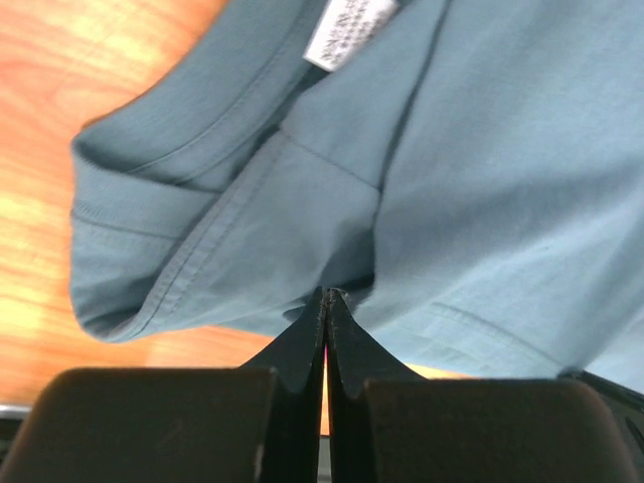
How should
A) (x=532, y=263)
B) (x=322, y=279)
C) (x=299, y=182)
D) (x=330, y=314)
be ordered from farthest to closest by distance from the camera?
(x=532, y=263) → (x=322, y=279) → (x=299, y=182) → (x=330, y=314)

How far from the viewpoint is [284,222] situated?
0.467ft

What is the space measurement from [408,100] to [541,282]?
0.425ft

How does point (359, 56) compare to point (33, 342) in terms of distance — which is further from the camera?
point (33, 342)

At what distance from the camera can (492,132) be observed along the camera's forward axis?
144 mm

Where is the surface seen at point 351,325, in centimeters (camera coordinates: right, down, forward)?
(0.6, 2.1, 10.3)

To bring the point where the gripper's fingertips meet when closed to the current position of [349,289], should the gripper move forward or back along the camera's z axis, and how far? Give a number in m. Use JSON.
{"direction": "forward", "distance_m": 0.020}

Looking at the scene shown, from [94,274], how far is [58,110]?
5.5 cm

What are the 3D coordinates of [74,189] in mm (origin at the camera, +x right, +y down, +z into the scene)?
(-81, -17, 123)

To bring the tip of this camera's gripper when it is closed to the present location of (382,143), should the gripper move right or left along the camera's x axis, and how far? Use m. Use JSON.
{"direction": "right", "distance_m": 0.020}

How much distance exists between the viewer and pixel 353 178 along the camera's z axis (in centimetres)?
14.3

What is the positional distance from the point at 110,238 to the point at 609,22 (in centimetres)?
18.1

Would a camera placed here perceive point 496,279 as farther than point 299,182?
Yes

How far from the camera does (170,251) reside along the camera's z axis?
0.463 ft

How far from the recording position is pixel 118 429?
3.0cm

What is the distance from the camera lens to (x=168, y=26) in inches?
4.25

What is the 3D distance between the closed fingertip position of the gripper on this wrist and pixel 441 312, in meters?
0.079

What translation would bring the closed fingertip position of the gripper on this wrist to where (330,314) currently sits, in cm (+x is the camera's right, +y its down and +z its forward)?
(0.2, 0.0, -3.6)

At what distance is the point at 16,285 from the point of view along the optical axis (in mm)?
150

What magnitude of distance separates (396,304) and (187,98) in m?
0.111

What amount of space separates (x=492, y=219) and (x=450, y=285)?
0.106 feet

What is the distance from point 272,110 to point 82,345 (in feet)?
0.463

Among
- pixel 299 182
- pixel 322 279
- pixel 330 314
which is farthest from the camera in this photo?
pixel 322 279

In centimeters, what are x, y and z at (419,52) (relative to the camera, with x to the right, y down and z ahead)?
(2.8, -5.9, 11.9)

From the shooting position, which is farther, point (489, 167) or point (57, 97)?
point (489, 167)

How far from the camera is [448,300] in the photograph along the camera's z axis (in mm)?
195

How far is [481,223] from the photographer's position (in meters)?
0.162
